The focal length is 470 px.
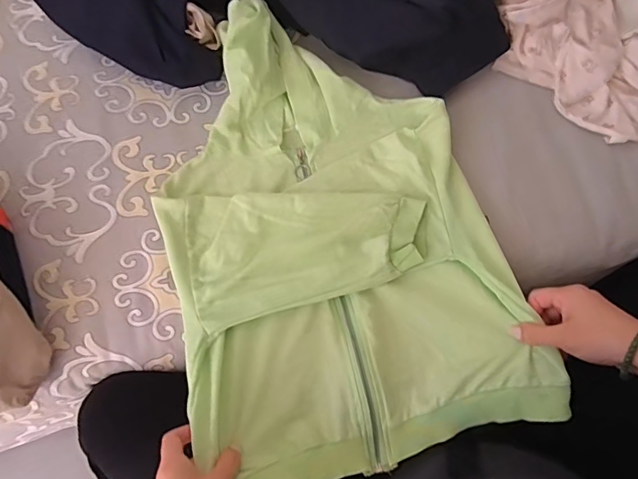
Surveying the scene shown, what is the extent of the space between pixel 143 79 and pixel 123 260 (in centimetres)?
24.2

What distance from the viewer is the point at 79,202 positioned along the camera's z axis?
604mm

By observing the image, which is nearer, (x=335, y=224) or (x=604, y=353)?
(x=604, y=353)

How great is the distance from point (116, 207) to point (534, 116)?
52.2 centimetres

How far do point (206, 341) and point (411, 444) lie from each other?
24.3cm

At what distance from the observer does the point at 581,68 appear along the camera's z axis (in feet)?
1.795

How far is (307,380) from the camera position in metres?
0.501

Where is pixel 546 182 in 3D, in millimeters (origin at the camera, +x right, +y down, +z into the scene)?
(272, -68, 539)

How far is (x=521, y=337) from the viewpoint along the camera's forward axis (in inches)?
18.06

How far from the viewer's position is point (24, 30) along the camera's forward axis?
0.683 meters

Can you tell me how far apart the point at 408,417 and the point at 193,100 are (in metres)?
0.470

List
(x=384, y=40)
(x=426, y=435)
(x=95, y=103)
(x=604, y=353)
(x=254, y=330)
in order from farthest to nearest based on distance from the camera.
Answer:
1. (x=95, y=103)
2. (x=384, y=40)
3. (x=254, y=330)
4. (x=426, y=435)
5. (x=604, y=353)

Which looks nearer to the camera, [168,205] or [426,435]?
[426,435]

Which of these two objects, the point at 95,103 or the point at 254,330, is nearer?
the point at 254,330

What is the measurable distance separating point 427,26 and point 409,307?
0.322m

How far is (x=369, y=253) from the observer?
532 mm

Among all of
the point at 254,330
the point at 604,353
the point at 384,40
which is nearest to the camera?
the point at 604,353

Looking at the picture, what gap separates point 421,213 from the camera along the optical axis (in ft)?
1.751

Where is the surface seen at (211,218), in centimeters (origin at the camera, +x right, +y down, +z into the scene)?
(-12.6, -2.4, 57.0)

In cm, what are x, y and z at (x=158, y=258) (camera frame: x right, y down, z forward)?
(-18.6, 2.4, 56.6)

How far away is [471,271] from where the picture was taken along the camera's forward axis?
502 mm

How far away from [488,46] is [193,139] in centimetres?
38.2

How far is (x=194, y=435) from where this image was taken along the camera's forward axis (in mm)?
461
